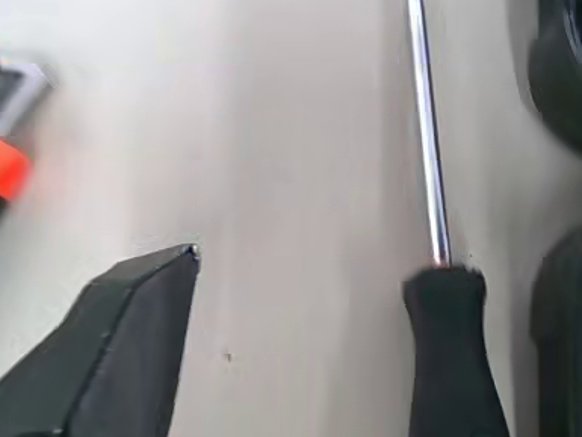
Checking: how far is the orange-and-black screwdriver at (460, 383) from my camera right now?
13.5 cm
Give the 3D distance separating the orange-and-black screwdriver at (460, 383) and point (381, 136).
6.9 cm
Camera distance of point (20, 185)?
15.4 cm
